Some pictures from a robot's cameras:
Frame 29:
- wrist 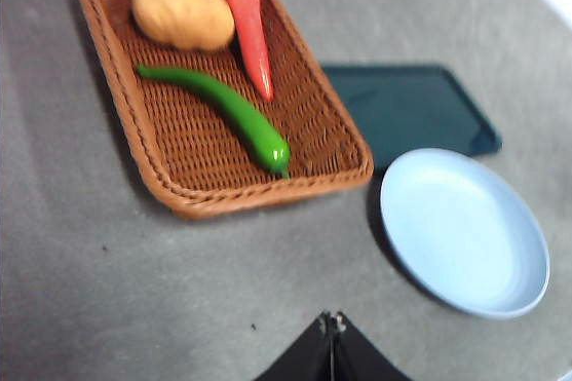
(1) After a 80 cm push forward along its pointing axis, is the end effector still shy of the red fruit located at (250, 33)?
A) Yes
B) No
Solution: B) No
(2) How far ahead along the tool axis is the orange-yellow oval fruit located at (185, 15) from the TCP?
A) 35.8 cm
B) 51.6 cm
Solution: A) 35.8 cm
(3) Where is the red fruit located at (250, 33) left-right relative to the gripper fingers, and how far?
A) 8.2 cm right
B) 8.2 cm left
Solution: B) 8.2 cm left
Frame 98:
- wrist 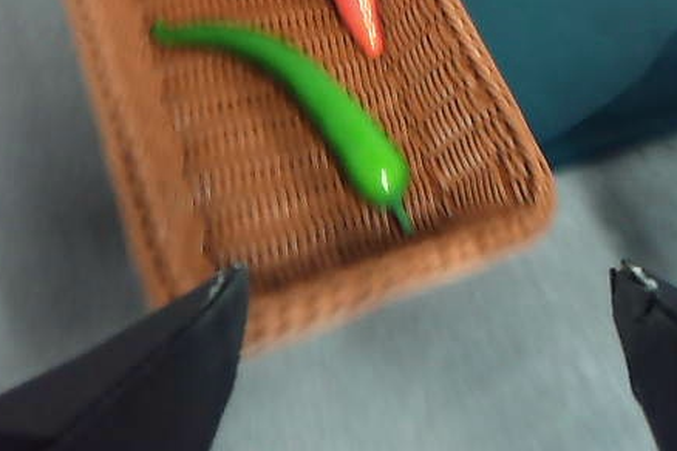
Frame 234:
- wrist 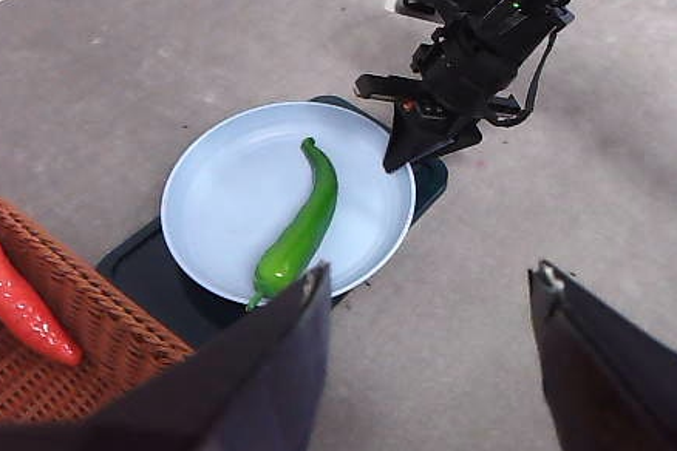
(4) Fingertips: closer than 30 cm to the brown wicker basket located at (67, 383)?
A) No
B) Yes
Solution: A) No
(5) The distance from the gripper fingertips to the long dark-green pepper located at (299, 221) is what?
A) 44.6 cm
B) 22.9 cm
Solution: A) 44.6 cm
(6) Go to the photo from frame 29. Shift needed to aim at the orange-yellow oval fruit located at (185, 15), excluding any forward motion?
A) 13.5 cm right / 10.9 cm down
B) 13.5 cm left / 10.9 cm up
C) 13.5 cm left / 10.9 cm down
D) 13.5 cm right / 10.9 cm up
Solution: B) 13.5 cm left / 10.9 cm up
